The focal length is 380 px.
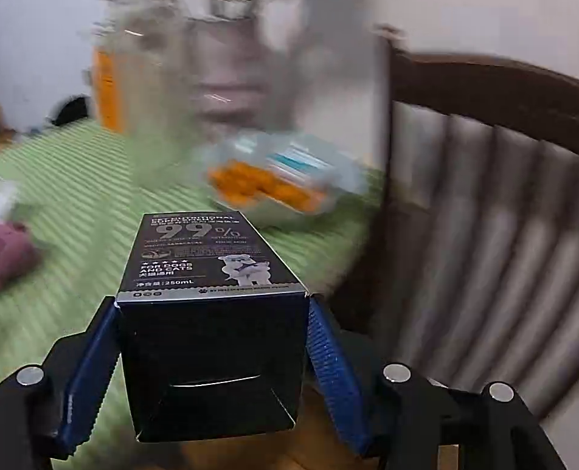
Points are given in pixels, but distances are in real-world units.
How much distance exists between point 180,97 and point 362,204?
295 millimetres

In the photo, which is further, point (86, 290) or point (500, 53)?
point (500, 53)

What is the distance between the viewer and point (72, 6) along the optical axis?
90.9cm

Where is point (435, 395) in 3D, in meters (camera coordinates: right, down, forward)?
(0.034, 0.035, 0.073)

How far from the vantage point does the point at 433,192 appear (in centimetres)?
42.2

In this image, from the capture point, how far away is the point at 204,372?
4.32 inches

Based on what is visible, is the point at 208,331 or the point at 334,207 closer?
the point at 208,331

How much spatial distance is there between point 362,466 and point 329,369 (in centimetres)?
38.4

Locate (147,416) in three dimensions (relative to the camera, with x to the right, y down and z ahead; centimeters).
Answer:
(-4.4, 6.1, 10.6)

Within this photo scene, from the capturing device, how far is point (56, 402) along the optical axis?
0.060 meters

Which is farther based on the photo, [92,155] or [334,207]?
[92,155]

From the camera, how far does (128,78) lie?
1.461ft

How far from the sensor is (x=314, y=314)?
11.1 centimetres

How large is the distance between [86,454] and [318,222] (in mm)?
350

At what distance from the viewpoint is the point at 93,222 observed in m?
0.442

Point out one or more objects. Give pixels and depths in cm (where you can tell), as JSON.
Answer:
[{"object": "glass jar", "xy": [151, 76]}, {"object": "dark blue carton", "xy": [208, 289], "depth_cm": 11.0}, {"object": "dark wooden chair", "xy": [522, 192], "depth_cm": 36.4}]

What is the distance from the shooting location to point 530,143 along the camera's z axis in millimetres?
344

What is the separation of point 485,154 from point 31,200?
64.0cm
